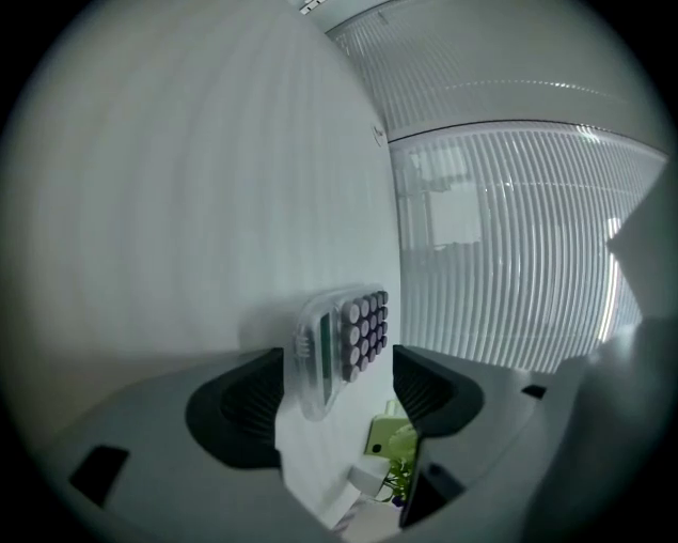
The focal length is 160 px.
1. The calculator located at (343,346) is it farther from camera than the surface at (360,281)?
no
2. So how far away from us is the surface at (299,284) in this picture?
~0.127 m
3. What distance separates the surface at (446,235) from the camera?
~0.323 m
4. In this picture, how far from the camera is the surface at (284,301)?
~0.115 m
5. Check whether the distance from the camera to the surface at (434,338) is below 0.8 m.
yes
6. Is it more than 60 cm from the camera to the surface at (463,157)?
no
